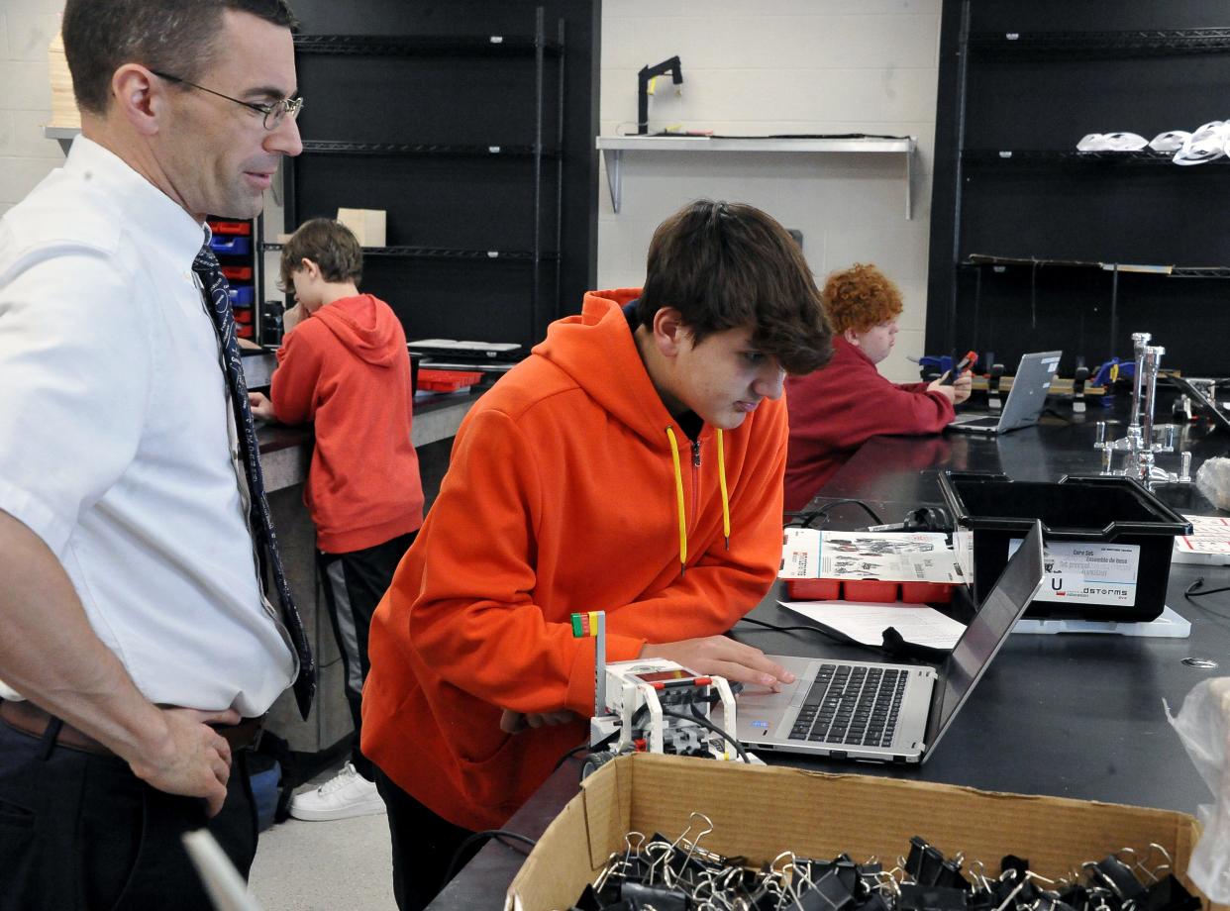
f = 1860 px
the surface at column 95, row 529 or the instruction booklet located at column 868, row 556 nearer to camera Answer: The surface at column 95, row 529 is closer to the camera.
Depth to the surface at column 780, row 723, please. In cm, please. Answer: The depth is 212.6 centimetres.
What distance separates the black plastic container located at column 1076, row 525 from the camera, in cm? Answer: The black plastic container located at column 1076, row 525 sits about 262.4 centimetres away.
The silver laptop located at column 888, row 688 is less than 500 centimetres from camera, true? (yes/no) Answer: yes
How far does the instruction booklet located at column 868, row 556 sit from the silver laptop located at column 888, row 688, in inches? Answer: Around 17.5 inches.
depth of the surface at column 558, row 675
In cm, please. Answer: That's 213.9 centimetres.
